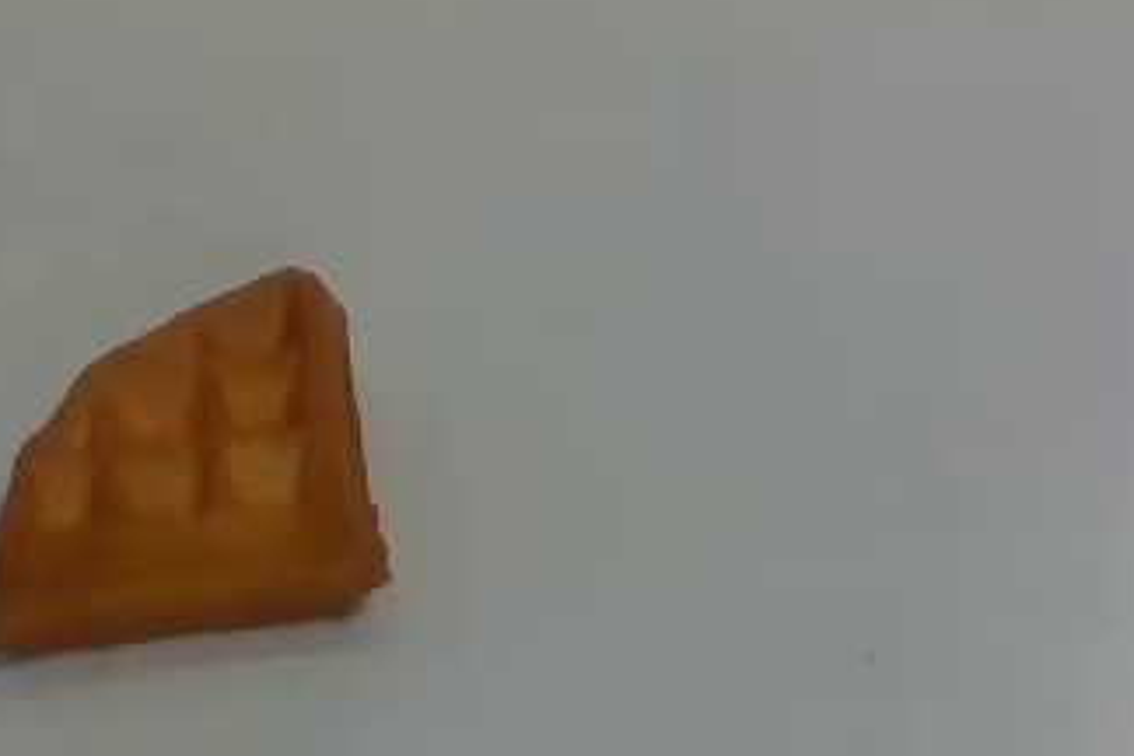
Query: Distance of the bakery seen at 190,474 from the lens?
Result: 45.5 cm
Query: Could you tell me the width of the bakery seen at 190,474?
Result: 7.4 cm
